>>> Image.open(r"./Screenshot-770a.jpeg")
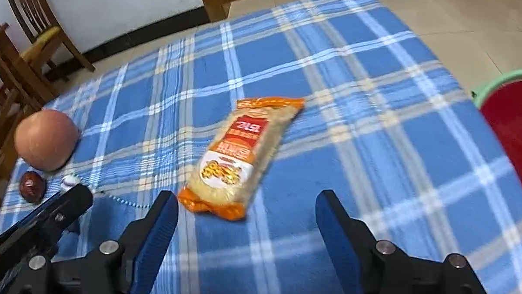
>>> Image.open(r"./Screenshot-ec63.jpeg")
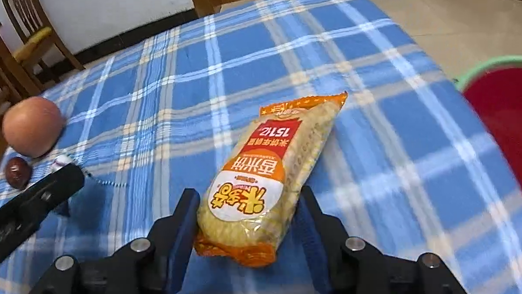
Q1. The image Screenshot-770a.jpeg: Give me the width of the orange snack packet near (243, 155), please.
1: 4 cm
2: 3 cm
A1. 1

